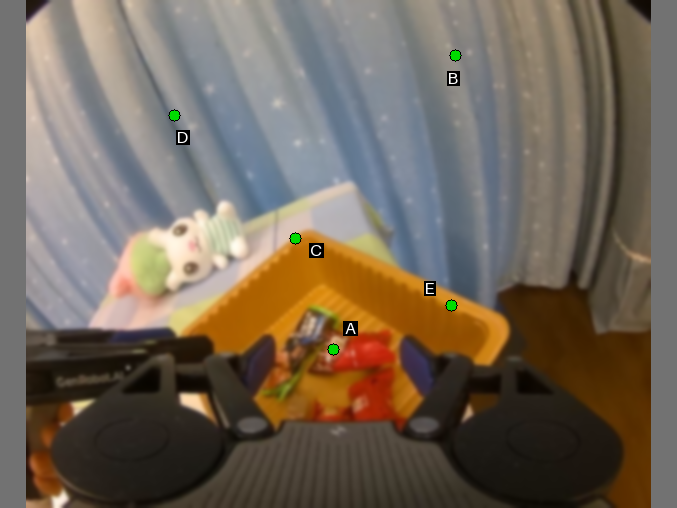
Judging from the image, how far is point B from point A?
622 millimeters

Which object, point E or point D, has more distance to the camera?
Point D

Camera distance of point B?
462 millimeters

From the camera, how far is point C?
363 millimeters

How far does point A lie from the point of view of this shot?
279 millimeters

